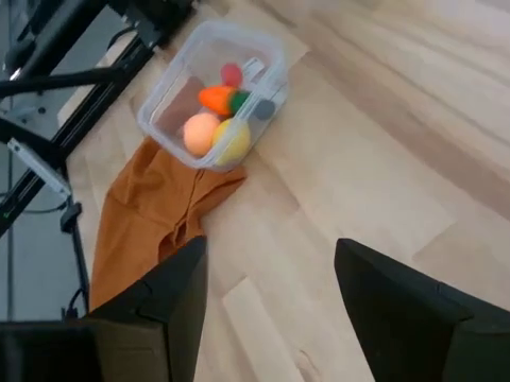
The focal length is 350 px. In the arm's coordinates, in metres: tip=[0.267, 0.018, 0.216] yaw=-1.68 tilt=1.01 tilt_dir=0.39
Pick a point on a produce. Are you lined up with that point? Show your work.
Produce: pixel (214, 97)
Going straight down, the gripper lands at: (423, 323)
Offset right in the image: about -0.168 m
Offset up in the image: about 0.280 m
Image right, in the arm's axes = (cos(yaw), sin(yaw)) = (cos(-1.68), sin(-1.68)) = (-0.109, -0.994)
Image up, in the arm's axes = (-sin(yaw), cos(yaw)) = (0.994, -0.109)
Move = offset right * image right + offset up * image up = -0.168 * (-0.109, -0.994) + 0.280 * (0.994, -0.109) = (0.297, 0.136) m
Target = tip + move = (0.267, 0.018) + (0.297, 0.136) = (0.564, 0.154) m
Distance to move = sqrt(0.297^2 + 0.136^2) = 0.327 m
Lined up (within 0.02 m)? 0.327 >= 0.02, so no
